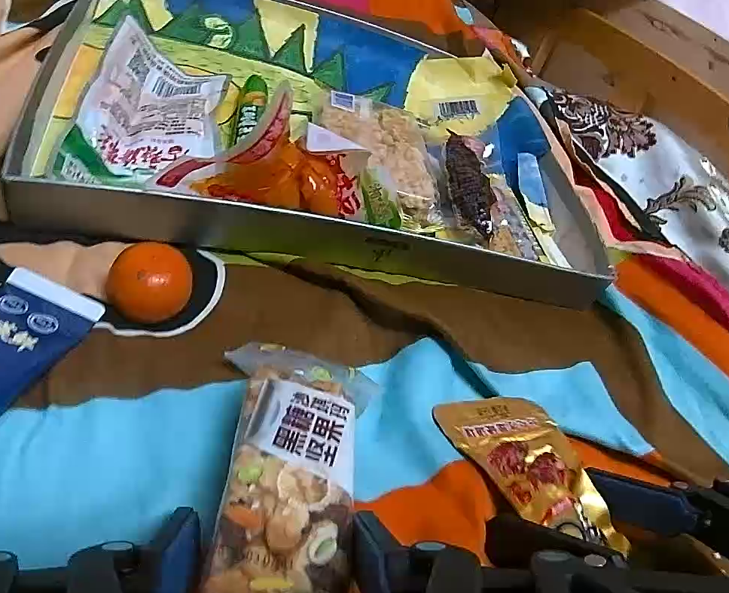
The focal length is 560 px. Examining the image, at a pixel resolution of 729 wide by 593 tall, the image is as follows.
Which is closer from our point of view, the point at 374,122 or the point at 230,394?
the point at 230,394

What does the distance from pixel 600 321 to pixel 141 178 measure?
283 millimetres

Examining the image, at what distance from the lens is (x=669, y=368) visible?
1.030 ft

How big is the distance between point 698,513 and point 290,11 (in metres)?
0.423

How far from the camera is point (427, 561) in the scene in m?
0.097

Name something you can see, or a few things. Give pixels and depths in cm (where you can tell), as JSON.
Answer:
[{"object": "small orange", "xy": [149, 283], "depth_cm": 20.0}, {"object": "gold pouch", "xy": [526, 466], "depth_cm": 20.1}, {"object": "wooden bed rail", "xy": [722, 84]}, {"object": "metal tray", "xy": [293, 234], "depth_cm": 25.6}]

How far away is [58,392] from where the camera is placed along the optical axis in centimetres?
16.0

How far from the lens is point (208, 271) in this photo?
24.0 centimetres

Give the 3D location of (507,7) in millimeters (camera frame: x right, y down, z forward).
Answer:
(229, -441, 747)

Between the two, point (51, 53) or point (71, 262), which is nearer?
point (71, 262)

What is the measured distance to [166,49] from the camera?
1.136 feet

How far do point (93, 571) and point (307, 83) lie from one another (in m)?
0.372

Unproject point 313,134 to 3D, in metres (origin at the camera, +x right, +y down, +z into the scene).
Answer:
(-0.024, -0.084, 0.281)

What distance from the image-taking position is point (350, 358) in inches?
9.03

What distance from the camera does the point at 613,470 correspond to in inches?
9.02

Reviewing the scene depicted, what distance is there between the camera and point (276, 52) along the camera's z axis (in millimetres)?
393

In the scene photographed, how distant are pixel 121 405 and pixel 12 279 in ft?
0.246
